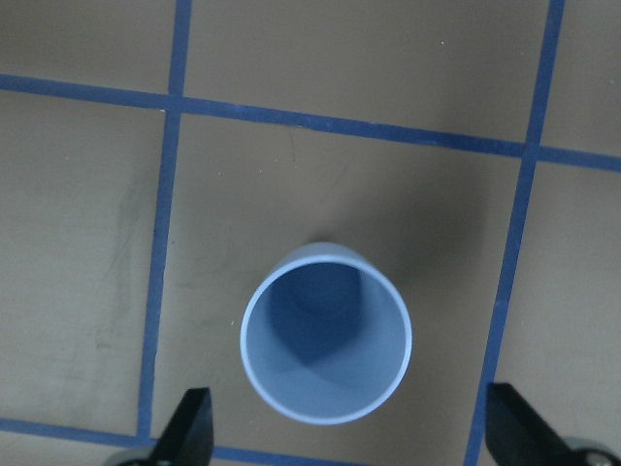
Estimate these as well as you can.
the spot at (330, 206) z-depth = 29.9 centimeters
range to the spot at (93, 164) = 29.4 centimeters
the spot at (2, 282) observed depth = 30.4 centimeters
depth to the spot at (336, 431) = 32.0 centimeters
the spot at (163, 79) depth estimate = 28.7 centimeters
